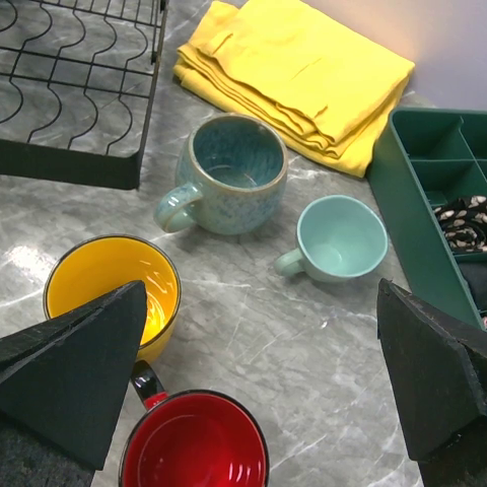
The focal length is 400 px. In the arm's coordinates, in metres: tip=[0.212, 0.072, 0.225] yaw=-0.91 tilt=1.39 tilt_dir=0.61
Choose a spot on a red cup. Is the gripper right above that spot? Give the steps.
Red cup: pixel (197, 438)
Where the gripper would land: (204, 386)
Error right in the picture ≈ -0.003 m
Error up in the picture ≈ -0.041 m
Picture right, in the arm's axes = (cos(yaw), sin(yaw)) = (cos(-0.91), sin(-0.91)) = (0.614, -0.790)
Picture up, in the arm's axes = (-sin(yaw), cos(yaw)) = (0.790, 0.614)
Move = error right × picture right + error up × picture up = -0.003 × (0.614, -0.790) + (-0.041) × (0.790, 0.614) = (-0.034, -0.023) m
Goal = tip + move = (0.212, 0.072) + (-0.034, -0.023) = (0.178, 0.049) m
Distance to move = √((-0.034)² + (-0.023)²) = 0.041 m
Lined up (within 0.02 m)? 0.041 ≥ 0.02, so no
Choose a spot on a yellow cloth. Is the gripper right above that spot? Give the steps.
Yellow cloth: pixel (273, 61)
Where the gripper would land: (204, 386)
Error right in the picture ≈ 0.050 m
Error up in the picture ≈ 0.393 m
Picture right, in the arm's axes = (cos(yaw), sin(yaw)) = (cos(-0.91), sin(-0.91)) = (0.614, -0.790)
Picture up, in the arm's axes = (-sin(yaw), cos(yaw)) = (0.790, 0.614)
Move = error right × picture right + error up × picture up = 0.050 × (0.614, -0.790) + 0.393 × (0.790, 0.614) = (0.341, 0.202) m
Goal = tip + move = (0.212, 0.072) + (0.341, 0.202) = (0.553, 0.274) m
Distance to move = √(0.341² + 0.202²) = 0.396 m
Lined up (within 0.02 m)? 0.396 ≥ 0.02, so no
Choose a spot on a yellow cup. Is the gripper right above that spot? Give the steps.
Yellow cup: pixel (105, 263)
Where the gripper would land: (204, 386)
Error right in the picture ≈ -0.088 m
Error up in the picture ≈ 0.075 m
Picture right, in the arm's axes = (cos(yaw), sin(yaw)) = (cos(-0.91), sin(-0.91)) = (0.614, -0.790)
Picture up, in the arm's axes = (-sin(yaw), cos(yaw)) = (0.790, 0.614)
Move = error right × picture right + error up × picture up = -0.088 × (0.614, -0.790) + 0.075 × (0.790, 0.614) = (0.005, 0.116) m
Goal = tip + move = (0.212, 0.072) + (0.005, 0.116) = (0.217, 0.188) m
Distance to move = √(0.005² + 0.116²) = 0.116 m
Lined up (within 0.02 m)? 0.116 ≥ 0.02, so no
